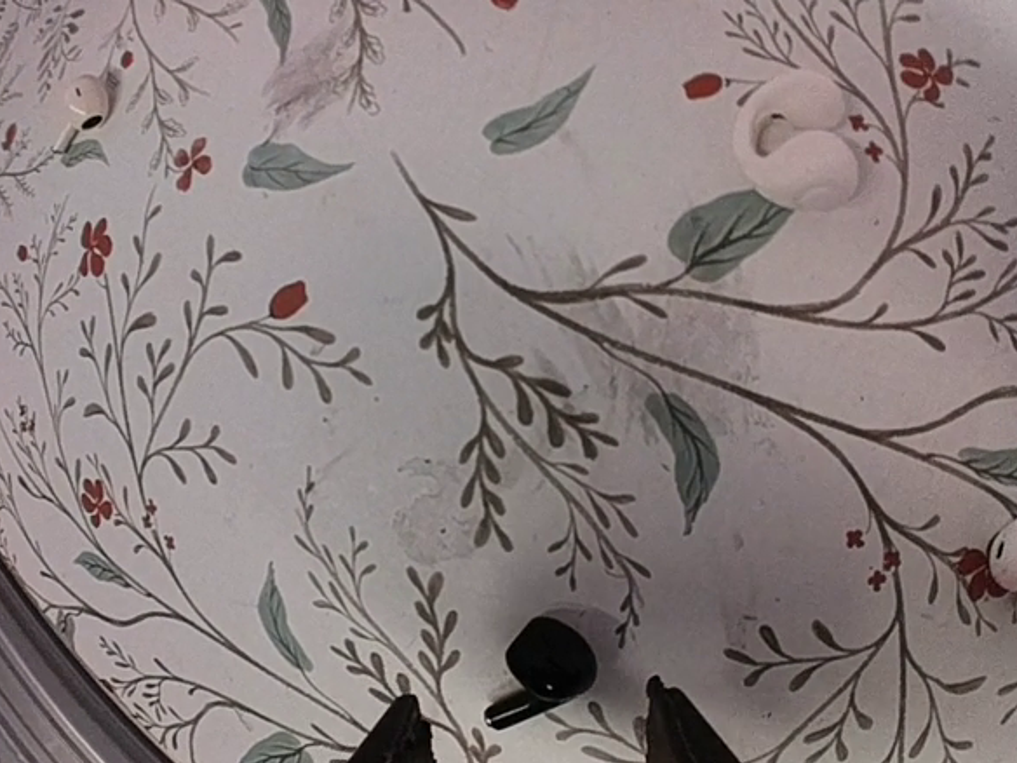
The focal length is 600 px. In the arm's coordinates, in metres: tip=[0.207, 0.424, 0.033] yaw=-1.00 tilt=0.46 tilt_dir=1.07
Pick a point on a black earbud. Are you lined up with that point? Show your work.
Black earbud: pixel (549, 657)
Going straight down, the gripper lands at: (558, 673)
Error right in the picture ≈ -0.001 m
Error up in the picture ≈ 0.003 m
Picture right, in the arm's axes = (cos(yaw), sin(yaw)) = (cos(-1.00), sin(-1.00)) = (0.540, -0.841)
Picture up, in the arm's axes = (-sin(yaw), cos(yaw)) = (0.841, 0.540)
Move = error right × picture right + error up × picture up = -0.001 × (0.540, -0.841) + 0.003 × (0.841, 0.540) = (0.002, 0.002) m
Goal = tip + move = (0.207, 0.424) + (0.002, 0.002) = (0.209, 0.426) m
Length of the move = √(0.002² + 0.002²) = 0.003 m
Lined up (within 0.02 m)? 0.003 < 0.02, so yes
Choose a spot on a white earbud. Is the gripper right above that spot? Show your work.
White earbud: pixel (789, 148)
Going straight down, the gripper lands at: (558, 673)
Error right in the picture ≈ 0.046 m
Error up in the picture ≈ 0.098 m
Picture right, in the arm's axes = (cos(yaw), sin(yaw)) = (cos(-1.00), sin(-1.00)) = (0.540, -0.841)
Picture up, in the arm's axes = (-sin(yaw), cos(yaw)) = (0.841, 0.540)
Move = error right × picture right + error up × picture up = 0.046 × (0.540, -0.841) + 0.098 × (0.841, 0.540) = (0.107, 0.014) m
Goal = tip + move = (0.207, 0.424) + (0.107, 0.014) = (0.314, 0.438) m
Length of the move = √(0.107² + 0.014²) = 0.108 m
Lined up (within 0.02 m)? 0.108 ≥ 0.02, so no
